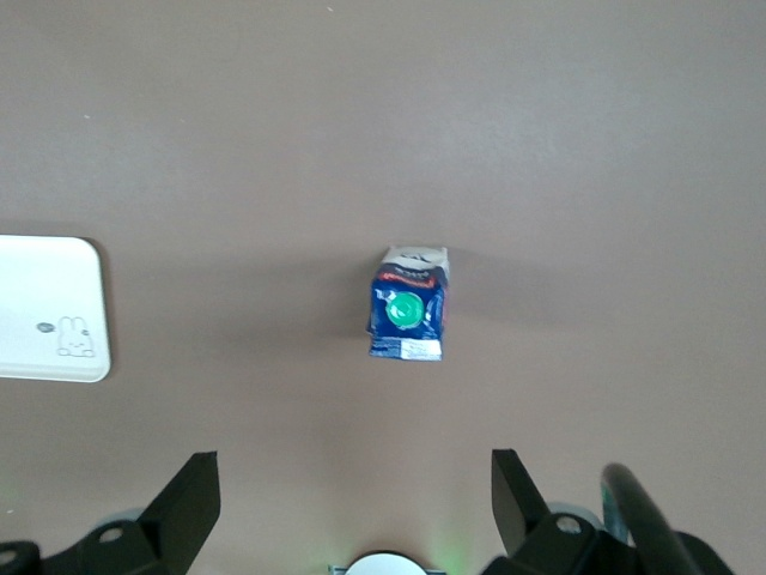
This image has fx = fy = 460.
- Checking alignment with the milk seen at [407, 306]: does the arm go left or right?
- Right
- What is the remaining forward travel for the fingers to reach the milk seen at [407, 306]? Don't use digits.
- Two hundred sixty-five millimetres
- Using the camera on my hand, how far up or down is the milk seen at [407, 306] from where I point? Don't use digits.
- Up fourteen millimetres
